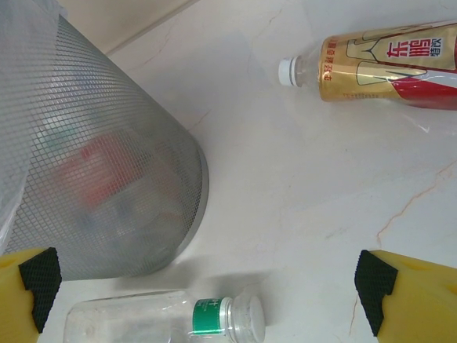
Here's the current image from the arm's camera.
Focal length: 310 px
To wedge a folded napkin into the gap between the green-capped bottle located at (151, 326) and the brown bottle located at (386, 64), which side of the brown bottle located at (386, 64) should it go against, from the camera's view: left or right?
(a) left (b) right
(a)
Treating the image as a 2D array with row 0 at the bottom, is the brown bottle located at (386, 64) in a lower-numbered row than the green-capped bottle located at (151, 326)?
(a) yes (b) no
(b)
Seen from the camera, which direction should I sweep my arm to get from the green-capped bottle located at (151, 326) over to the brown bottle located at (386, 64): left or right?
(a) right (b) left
(a)
